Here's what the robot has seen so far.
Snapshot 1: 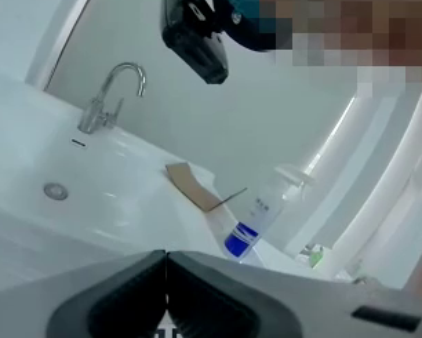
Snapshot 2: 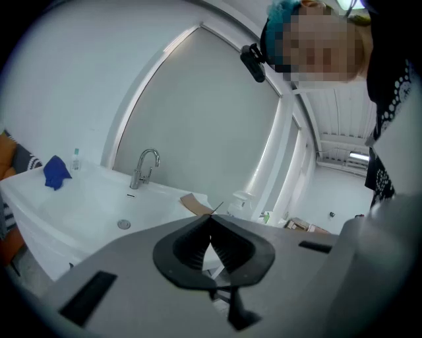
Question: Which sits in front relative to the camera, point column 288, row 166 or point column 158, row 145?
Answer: point column 158, row 145

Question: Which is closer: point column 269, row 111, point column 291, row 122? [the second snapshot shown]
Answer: point column 269, row 111

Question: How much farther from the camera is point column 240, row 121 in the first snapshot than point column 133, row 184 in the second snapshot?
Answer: 55.0cm

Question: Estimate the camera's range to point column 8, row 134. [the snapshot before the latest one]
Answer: 33.7cm

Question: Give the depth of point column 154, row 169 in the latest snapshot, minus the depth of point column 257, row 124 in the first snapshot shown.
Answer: -33.1cm

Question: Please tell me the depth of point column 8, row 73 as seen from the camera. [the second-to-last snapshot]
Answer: 43.0cm

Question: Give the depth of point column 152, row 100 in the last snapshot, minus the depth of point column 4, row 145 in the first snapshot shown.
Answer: 32.9cm

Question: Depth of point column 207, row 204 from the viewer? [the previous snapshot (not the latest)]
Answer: 64.7cm

